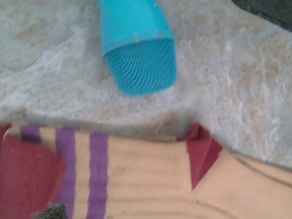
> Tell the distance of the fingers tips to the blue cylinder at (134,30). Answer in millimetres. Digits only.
110
